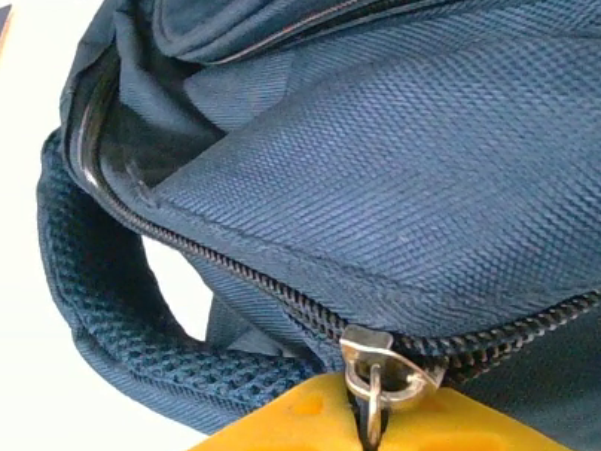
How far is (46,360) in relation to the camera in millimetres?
308

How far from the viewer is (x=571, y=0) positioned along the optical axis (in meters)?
0.06

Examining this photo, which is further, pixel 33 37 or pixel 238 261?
pixel 33 37

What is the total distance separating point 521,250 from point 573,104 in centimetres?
1.7

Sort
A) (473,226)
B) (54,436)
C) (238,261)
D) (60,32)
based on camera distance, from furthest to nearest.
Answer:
(60,32)
(54,436)
(238,261)
(473,226)

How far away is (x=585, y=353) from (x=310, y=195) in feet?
0.19

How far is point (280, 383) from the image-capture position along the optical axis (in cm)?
9.9

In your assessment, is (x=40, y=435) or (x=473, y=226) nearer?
(x=473, y=226)

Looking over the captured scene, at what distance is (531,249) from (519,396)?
48mm

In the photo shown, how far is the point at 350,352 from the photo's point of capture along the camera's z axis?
0.08 m

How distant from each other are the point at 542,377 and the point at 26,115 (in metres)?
0.36

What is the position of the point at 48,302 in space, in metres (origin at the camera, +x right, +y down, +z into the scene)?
(-0.130, 0.040, 0.318)

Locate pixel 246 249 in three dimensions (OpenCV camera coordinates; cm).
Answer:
(-0.8, 0.3, 8.5)

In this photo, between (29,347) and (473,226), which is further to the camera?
(29,347)

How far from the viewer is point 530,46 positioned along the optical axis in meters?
0.06

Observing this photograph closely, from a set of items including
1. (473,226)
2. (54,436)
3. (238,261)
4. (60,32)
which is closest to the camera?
(473,226)

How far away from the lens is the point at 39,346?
31.4 centimetres

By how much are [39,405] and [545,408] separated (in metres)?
0.27

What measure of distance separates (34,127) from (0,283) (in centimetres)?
9.4

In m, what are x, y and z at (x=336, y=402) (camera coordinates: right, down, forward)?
(0.005, 0.025, 0.083)

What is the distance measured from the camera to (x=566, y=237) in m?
0.06

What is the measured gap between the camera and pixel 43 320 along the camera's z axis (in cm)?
31.6

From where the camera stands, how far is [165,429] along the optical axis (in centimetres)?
25.2
